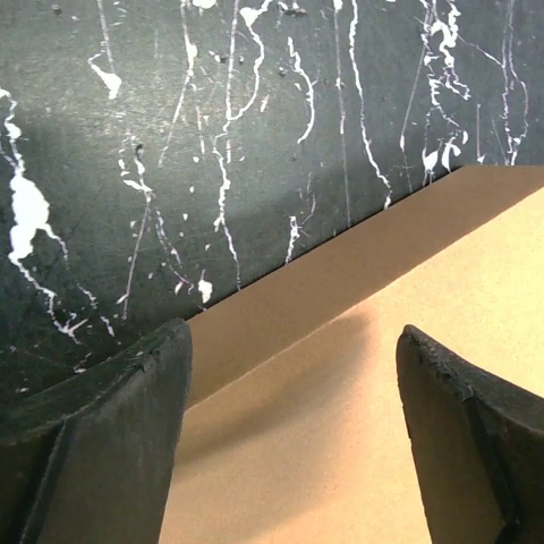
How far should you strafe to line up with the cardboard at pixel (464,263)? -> Best guess: 6.2 cm right.
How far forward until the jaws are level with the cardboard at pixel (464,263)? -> 3.5 cm or so.
